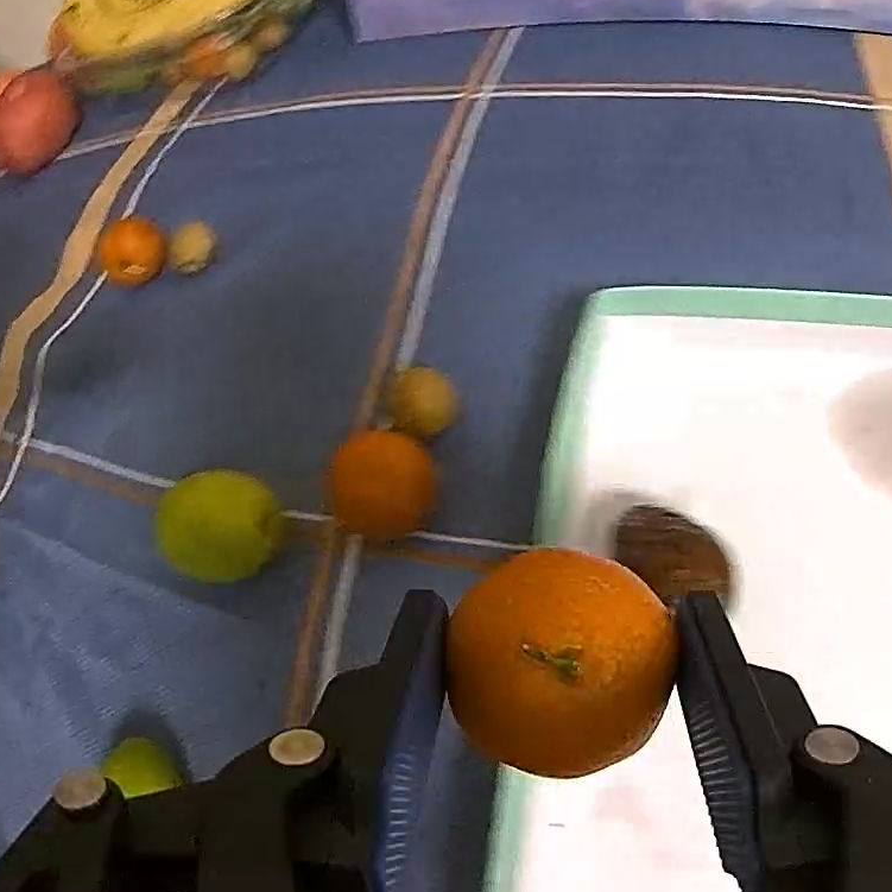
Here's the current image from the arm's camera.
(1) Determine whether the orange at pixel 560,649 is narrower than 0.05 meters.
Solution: Yes
